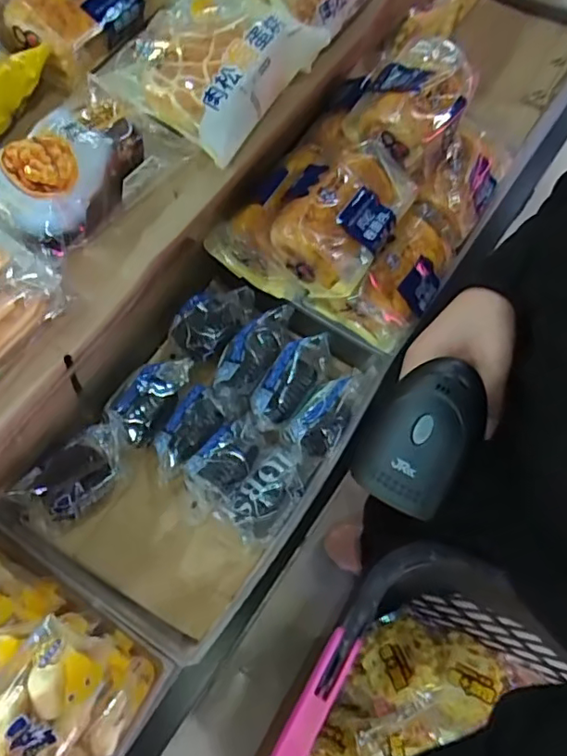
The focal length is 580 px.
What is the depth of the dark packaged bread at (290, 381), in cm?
51.0
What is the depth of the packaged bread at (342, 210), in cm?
50.2
